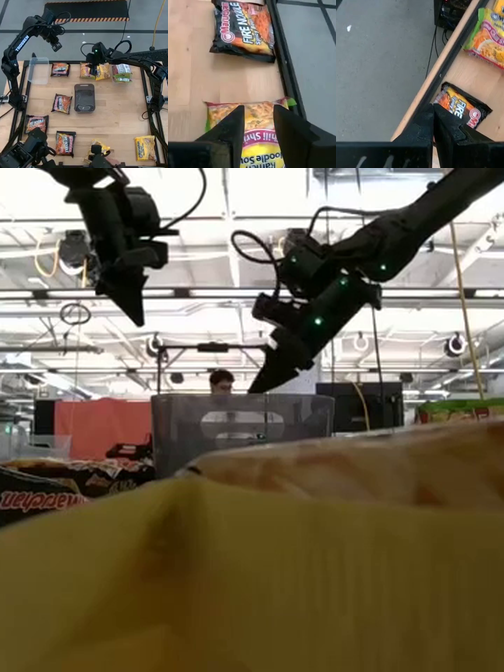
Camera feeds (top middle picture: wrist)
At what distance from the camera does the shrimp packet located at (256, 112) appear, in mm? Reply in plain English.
The range from the camera to the shrimp packet located at (256, 112) is 208mm.
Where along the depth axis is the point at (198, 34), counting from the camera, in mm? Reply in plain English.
From the viewpoint of this photo, the point at (198, 34) is 286mm away.
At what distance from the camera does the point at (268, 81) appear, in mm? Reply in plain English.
The estimated depth of the point at (268, 81) from the camera is 274mm.
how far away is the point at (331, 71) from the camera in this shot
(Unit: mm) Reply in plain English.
The camera's distance to the point at (331, 71) comes out to 1452mm.
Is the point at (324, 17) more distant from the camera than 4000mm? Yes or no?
No.
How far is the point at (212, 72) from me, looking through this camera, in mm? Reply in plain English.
The camera sees the point at (212, 72) at a depth of 259mm.
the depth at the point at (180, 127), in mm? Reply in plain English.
The estimated depth of the point at (180, 127) from the camera is 210mm.
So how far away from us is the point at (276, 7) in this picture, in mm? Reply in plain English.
The point at (276, 7) lies at roughly 336mm from the camera.
